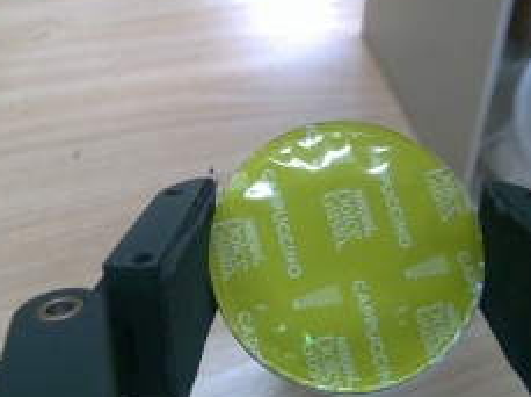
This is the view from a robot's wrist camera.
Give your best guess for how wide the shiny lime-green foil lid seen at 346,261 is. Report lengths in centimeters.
Best guess: 4.8 centimeters.
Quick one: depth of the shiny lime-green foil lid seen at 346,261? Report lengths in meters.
Roughly 0.085 meters from the viewpoint.
